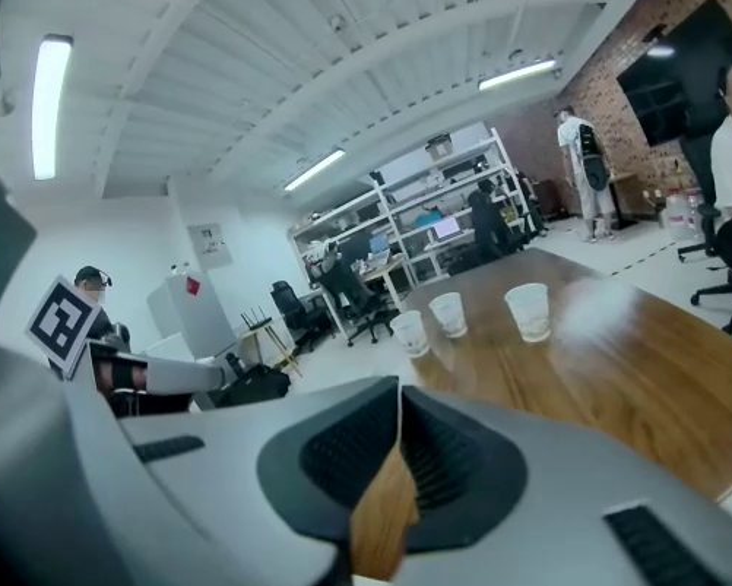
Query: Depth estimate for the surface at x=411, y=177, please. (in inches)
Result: Close to 118.2 inches.
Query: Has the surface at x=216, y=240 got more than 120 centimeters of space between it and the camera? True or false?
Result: True
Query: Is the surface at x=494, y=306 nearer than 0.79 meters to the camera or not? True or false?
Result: True
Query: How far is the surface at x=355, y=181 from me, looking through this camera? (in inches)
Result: I'd estimate 164.1 inches.
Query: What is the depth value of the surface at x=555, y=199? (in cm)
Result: Depth: 390.7 centimeters.
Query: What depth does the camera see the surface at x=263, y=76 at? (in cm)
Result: About 142.1 centimeters.
